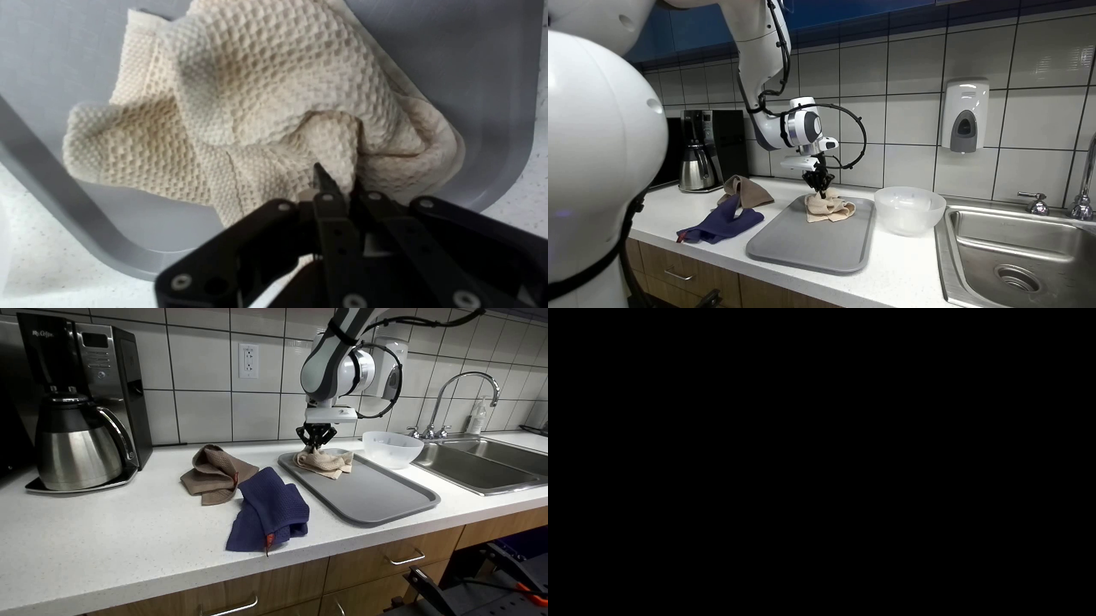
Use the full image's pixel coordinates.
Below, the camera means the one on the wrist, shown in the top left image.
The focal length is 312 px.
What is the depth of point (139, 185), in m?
0.165
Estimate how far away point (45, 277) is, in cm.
28.7
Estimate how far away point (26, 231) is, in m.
0.255
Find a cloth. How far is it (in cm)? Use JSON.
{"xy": [274, 86], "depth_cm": 14.3}
